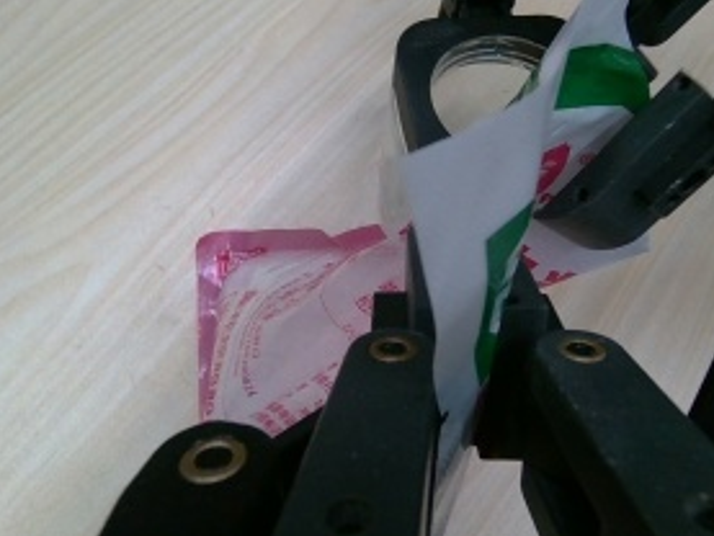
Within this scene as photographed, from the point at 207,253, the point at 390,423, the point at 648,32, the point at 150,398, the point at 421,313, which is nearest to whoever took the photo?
the point at 390,423

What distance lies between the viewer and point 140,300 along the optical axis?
0.24 m

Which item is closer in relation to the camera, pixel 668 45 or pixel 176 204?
pixel 176 204

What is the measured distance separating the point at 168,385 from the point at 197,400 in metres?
0.01

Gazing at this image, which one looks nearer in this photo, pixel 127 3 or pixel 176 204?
pixel 176 204

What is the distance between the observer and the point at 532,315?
0.08 metres

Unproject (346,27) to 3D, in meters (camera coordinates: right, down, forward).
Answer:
(-0.005, -0.129, 0.300)

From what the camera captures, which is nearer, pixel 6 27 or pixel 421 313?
pixel 421 313

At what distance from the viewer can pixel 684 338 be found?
0.24 meters

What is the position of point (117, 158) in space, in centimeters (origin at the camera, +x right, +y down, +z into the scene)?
(-10.6, -4.9, 26.2)

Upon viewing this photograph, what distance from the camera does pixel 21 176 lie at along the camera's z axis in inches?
10.07

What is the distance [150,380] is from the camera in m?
0.23

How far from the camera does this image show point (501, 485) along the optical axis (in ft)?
0.70

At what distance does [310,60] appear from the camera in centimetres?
28.9

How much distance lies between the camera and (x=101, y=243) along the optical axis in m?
0.25

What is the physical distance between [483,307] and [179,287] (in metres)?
0.18

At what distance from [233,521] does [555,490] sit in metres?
0.04

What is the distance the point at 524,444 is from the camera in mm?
82

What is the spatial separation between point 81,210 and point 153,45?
95 millimetres

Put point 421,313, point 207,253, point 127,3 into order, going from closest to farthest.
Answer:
point 421,313 → point 207,253 → point 127,3

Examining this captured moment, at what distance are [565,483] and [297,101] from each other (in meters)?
0.24

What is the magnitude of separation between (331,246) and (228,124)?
0.08m

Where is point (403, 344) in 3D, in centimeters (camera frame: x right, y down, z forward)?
(0.7, 1.1, 7.9)
